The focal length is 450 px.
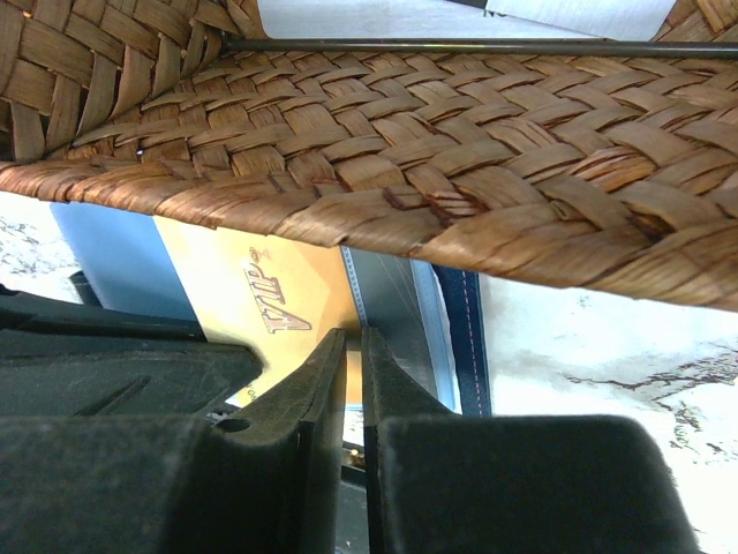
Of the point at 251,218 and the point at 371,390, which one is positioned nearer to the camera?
the point at 251,218

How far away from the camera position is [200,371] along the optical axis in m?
0.153

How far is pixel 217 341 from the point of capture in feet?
0.533

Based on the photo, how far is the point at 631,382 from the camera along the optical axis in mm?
131

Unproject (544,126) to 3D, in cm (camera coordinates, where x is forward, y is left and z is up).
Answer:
(7.2, -2.7, 2.4)

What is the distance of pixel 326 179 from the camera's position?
0.062m

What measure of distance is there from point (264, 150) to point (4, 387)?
11.1 centimetres

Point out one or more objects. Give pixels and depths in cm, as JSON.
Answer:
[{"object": "wicker tray", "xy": [461, 150], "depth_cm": 6.6}]

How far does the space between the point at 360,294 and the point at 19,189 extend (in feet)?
0.293

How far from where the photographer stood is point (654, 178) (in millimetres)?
55

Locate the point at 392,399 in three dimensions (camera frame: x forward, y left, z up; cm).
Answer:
(8.6, -0.4, -2.3)

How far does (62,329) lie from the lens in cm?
13.9

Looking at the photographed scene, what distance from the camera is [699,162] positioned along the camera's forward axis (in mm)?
57

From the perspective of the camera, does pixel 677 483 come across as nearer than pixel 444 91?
No

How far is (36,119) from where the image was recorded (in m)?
0.081

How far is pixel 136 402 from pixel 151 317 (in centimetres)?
3.1

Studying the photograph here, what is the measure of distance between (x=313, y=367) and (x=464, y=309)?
0.053 m

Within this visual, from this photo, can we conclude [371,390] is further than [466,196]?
Yes
